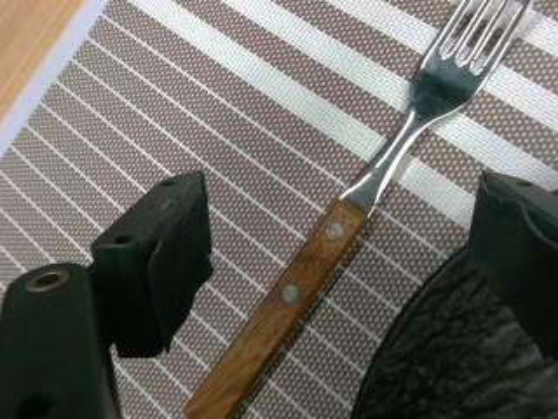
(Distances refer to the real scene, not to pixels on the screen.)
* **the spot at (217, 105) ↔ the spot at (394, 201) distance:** 3 inches
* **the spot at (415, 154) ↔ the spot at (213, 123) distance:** 3 inches
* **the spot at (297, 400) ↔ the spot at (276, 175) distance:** 3 inches
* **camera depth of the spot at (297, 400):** 5 inches
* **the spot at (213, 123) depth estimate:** 6 inches
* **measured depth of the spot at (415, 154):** 5 inches
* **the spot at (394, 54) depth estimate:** 6 inches
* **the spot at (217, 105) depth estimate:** 6 inches
